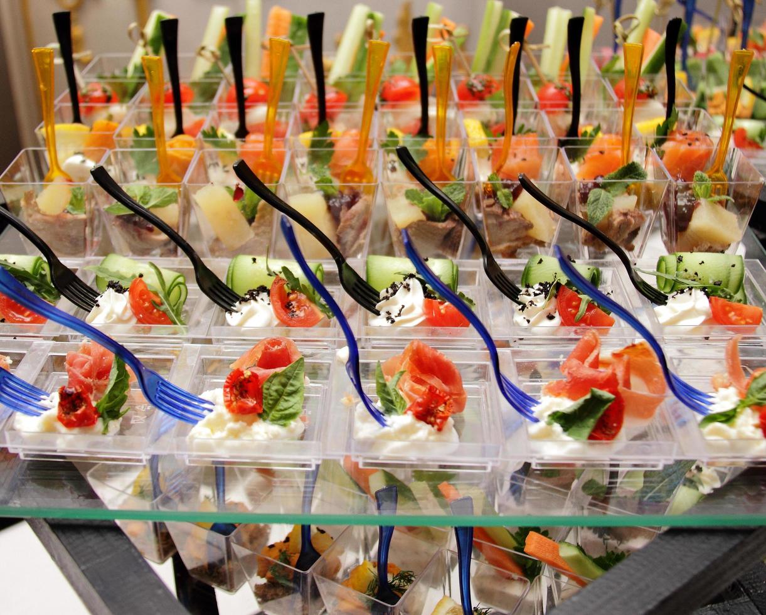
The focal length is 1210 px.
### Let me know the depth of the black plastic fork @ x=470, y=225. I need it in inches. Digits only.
20.8

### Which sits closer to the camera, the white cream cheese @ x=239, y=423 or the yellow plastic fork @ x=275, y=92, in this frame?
white cream cheese

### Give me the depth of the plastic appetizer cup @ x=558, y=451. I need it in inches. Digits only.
18.9

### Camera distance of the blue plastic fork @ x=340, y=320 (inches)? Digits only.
18.8

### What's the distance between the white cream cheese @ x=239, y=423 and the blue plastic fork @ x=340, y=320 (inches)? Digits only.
2.4

